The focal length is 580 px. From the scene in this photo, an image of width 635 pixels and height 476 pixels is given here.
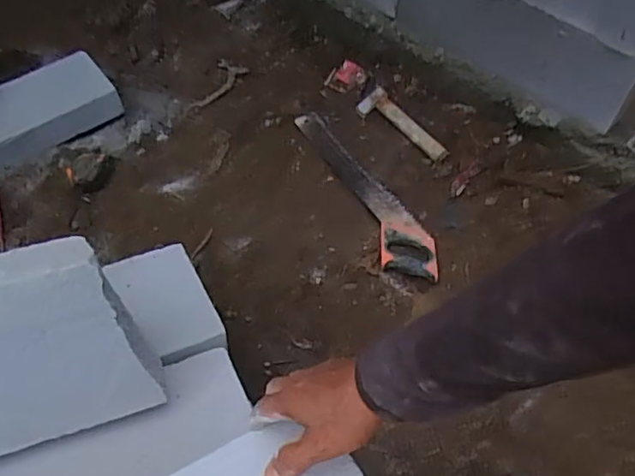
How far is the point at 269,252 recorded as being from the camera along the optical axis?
3.918ft

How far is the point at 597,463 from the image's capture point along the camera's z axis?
972mm

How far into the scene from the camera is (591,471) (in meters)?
0.96

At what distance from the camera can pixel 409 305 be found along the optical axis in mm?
1119

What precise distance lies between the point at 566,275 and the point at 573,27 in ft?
3.31

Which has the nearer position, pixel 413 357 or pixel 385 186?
pixel 413 357

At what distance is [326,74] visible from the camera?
153.5 centimetres

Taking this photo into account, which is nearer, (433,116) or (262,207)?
(262,207)

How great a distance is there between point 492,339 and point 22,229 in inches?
45.59

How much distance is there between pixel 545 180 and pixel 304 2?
0.80 metres

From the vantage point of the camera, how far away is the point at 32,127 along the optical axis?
4.405 feet

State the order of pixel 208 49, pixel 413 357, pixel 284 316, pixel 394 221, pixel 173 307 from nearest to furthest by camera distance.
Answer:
pixel 413 357 → pixel 173 307 → pixel 284 316 → pixel 394 221 → pixel 208 49

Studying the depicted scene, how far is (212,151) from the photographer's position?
1.37 m

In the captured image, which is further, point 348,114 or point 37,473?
point 348,114

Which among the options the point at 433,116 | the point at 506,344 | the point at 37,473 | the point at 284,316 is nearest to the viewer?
the point at 506,344

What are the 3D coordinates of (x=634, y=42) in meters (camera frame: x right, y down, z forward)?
(0.604, -0.373, 1.100)

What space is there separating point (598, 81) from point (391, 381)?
3.433 ft

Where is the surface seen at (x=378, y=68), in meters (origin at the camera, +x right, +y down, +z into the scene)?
(0.156, -0.434, 1.482)

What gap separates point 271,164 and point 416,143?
1.121 ft

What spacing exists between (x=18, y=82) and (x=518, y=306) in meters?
1.41

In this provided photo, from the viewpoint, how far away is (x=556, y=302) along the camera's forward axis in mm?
311

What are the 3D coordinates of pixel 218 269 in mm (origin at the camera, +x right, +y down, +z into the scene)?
(-198, 63, 1161)

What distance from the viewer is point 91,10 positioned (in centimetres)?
173.7
